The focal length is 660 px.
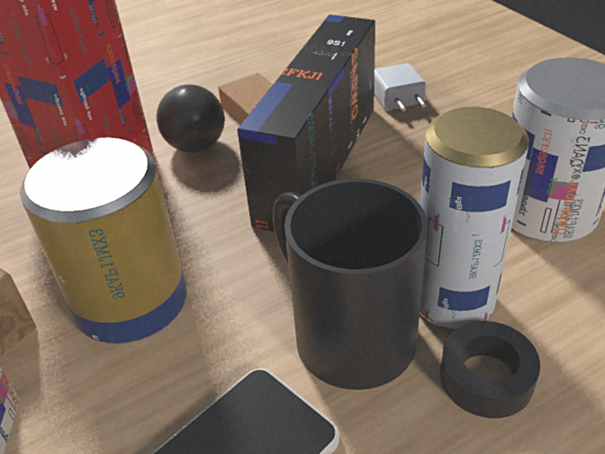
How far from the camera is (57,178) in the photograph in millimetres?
368

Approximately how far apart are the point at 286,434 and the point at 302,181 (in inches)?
6.84

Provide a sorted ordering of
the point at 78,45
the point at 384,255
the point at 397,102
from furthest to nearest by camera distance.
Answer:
the point at 397,102 → the point at 78,45 → the point at 384,255

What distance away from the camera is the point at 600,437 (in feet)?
1.152

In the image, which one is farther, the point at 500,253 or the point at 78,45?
the point at 78,45

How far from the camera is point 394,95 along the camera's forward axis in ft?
1.945

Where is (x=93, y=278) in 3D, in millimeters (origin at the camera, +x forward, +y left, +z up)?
(375, 118, -29)

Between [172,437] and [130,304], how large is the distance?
0.083 m

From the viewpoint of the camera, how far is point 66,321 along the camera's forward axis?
1.432ft

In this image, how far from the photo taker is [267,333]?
41.8cm

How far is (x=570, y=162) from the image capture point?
0.413m

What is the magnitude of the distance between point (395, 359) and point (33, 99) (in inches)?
12.58

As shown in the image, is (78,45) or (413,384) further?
(78,45)

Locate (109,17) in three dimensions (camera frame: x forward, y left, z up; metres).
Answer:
(0.485, 0.140, 0.152)

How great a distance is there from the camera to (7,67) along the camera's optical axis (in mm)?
474

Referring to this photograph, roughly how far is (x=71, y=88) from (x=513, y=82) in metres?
0.403

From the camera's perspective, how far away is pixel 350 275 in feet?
1.048
